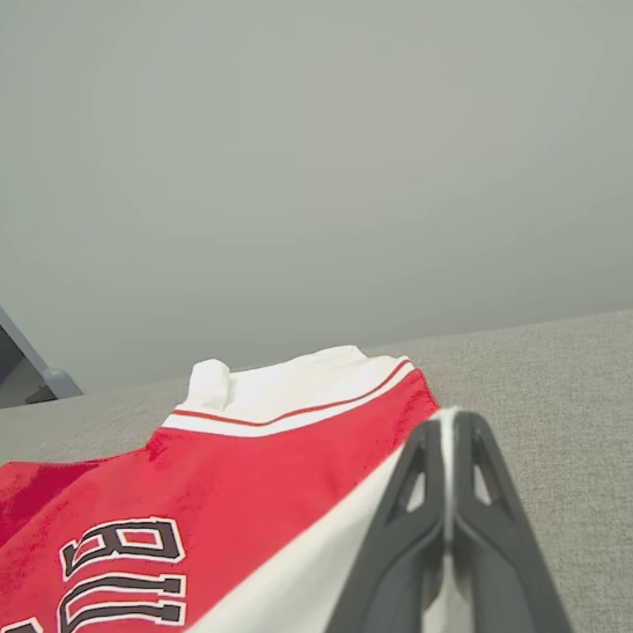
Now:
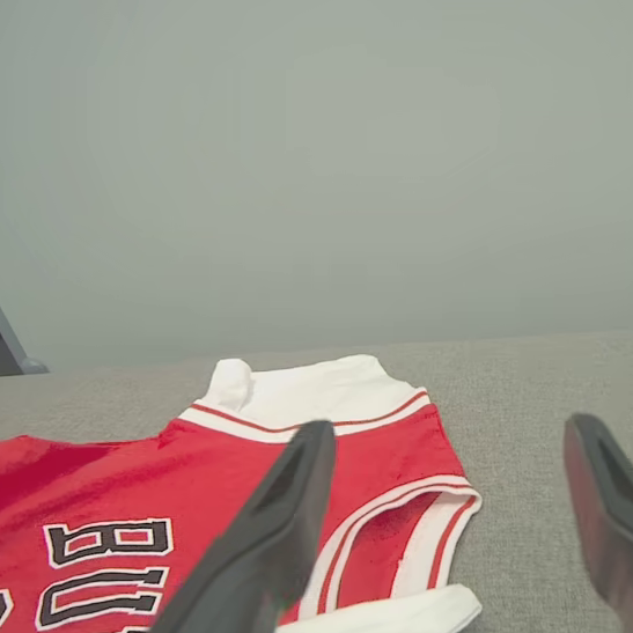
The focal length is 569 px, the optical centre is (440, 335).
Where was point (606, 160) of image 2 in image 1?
out of view
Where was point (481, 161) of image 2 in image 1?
[501, 103]
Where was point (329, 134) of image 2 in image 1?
[320, 93]
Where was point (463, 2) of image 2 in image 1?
out of view
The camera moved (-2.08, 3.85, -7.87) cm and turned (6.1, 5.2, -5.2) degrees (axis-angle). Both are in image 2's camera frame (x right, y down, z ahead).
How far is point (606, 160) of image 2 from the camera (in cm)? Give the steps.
Match in image 1: out of view, so can't triangulate
Estimated depth ≈ 62.4 cm
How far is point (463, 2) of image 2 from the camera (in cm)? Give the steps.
Match in image 1: out of view, so can't triangulate
Estimated depth ≈ 56.4 cm
